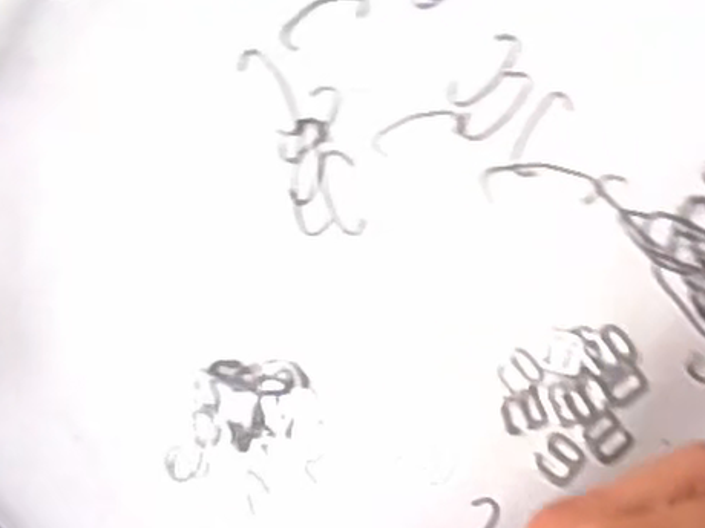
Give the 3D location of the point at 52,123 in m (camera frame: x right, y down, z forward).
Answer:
(-0.127, -0.059, 0.475)

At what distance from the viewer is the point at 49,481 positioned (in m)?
0.458

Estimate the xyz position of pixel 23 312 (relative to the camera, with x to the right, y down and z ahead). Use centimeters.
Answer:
(-13.9, 2.1, 46.6)

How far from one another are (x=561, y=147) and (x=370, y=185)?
8.2cm

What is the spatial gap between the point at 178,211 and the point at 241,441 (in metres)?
0.101

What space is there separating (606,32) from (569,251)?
94 millimetres

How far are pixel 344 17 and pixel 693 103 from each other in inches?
5.99

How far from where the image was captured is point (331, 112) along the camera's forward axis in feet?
1.545

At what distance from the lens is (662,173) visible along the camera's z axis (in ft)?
1.488

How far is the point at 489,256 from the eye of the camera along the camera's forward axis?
45.8 cm

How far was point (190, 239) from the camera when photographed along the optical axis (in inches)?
18.33

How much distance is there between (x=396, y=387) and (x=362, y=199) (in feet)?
0.267

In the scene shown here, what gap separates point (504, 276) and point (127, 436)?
173 millimetres

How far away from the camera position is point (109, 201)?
468mm

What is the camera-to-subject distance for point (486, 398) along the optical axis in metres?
0.451

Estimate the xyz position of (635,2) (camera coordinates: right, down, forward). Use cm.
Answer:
(11.9, -11.0, 46.5)

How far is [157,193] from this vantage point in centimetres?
46.9

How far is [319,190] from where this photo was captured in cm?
46.7
